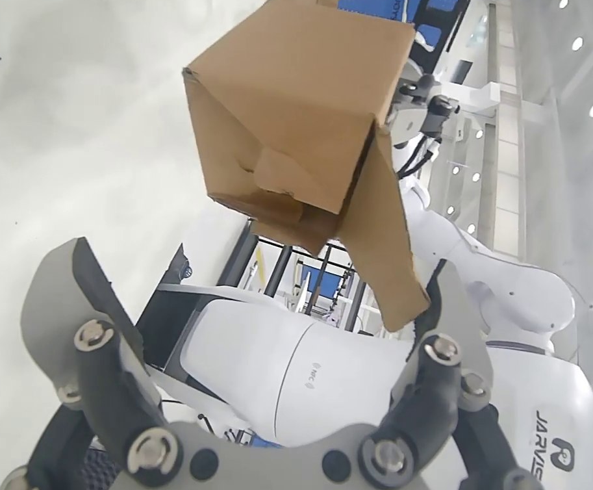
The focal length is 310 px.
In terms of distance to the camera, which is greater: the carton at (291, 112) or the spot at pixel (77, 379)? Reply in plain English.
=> The carton at (291, 112) is the farther one.
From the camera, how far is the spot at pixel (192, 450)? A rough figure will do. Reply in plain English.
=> It's roughly 59 millimeters from the lens.
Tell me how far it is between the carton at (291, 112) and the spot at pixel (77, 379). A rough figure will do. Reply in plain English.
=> Looks like 111 millimeters.
